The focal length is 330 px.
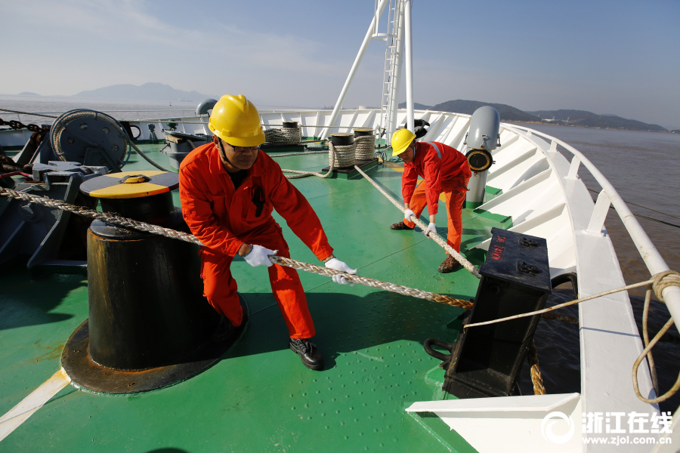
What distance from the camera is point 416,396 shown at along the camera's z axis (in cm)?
196

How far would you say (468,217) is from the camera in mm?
5066

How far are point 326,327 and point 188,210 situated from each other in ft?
4.36

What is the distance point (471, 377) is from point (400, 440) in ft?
1.72

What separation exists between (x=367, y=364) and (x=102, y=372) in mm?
1657

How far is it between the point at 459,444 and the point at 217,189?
1890mm

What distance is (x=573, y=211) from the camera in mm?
2695

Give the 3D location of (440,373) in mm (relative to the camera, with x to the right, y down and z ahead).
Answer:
(631, 927, 2096)

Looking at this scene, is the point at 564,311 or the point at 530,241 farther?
the point at 564,311

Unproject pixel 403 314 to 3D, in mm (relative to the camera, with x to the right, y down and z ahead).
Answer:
(524, 722, 2727)

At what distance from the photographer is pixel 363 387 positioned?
202 cm

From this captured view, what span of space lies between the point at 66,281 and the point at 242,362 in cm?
207

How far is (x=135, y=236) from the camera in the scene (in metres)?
1.83

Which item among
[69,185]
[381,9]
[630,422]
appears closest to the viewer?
[630,422]

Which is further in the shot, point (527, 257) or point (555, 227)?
point (555, 227)

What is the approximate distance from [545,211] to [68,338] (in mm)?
4618

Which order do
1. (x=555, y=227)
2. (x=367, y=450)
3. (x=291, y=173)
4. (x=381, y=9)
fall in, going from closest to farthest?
(x=367, y=450)
(x=555, y=227)
(x=291, y=173)
(x=381, y=9)

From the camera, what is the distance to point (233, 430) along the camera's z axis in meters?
1.74

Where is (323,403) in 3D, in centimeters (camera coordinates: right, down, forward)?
(-9, 102, 191)

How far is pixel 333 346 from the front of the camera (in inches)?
93.0

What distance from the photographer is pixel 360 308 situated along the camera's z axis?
279 centimetres

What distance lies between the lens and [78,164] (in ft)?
11.3
